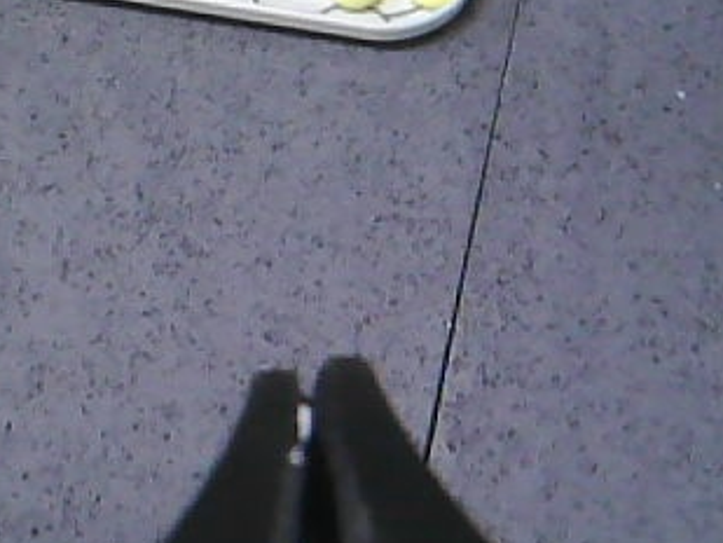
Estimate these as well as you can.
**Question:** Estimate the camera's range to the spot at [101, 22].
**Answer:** 462 millimetres.

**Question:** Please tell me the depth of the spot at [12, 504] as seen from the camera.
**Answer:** 352 millimetres.

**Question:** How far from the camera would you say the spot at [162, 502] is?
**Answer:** 350 millimetres.

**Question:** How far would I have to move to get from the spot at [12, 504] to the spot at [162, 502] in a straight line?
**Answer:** 45 millimetres.

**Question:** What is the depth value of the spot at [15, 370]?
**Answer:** 376 millimetres.

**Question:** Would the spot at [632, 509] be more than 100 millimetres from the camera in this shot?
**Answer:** Yes.

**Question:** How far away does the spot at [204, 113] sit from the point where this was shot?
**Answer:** 433 millimetres.

